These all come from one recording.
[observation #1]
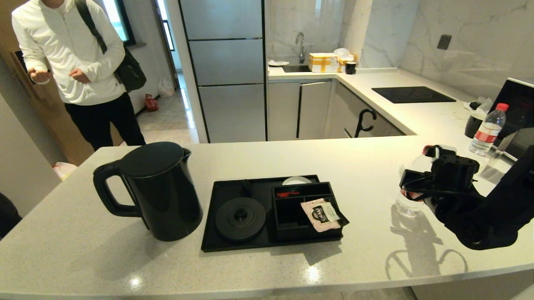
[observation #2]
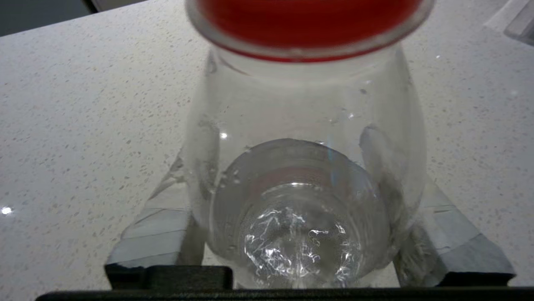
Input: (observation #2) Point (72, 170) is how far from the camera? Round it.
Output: 24 centimeters.
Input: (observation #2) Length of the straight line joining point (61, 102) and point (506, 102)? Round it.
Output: 46 centimeters.
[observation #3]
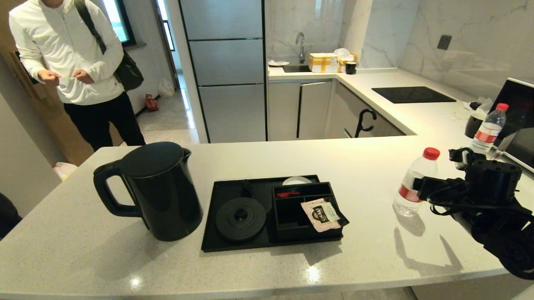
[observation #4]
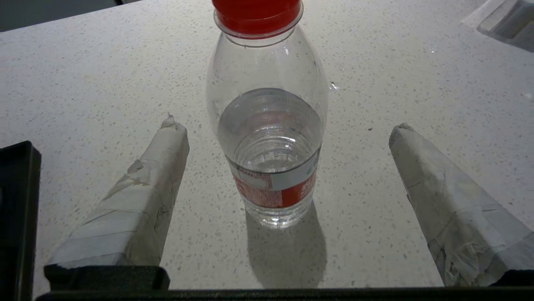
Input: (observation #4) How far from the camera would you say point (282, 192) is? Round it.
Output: 17 centimeters.
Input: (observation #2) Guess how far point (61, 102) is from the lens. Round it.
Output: 29 centimeters.
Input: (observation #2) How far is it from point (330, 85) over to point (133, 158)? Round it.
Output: 20 centimeters.
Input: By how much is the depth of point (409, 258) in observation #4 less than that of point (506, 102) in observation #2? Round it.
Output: 4 centimeters.
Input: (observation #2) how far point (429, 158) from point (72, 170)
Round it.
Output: 32 centimeters.
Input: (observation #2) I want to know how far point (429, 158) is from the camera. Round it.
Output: 23 centimeters.
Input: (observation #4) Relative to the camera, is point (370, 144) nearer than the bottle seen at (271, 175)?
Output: Nope.
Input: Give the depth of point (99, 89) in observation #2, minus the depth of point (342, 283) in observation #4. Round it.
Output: 8 centimeters.
